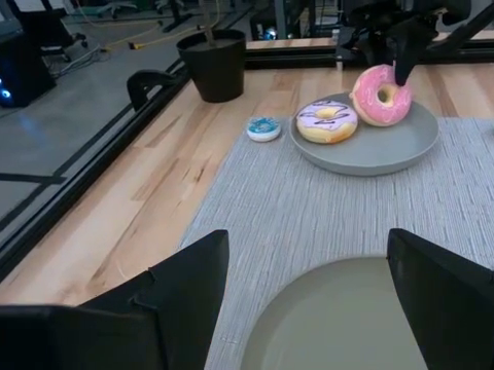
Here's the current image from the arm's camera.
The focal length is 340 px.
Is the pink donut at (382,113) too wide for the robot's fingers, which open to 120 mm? No.
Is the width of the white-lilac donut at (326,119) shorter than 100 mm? Yes.
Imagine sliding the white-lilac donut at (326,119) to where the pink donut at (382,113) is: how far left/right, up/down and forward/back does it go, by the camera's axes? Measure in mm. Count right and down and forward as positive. (+75, -9, +0)
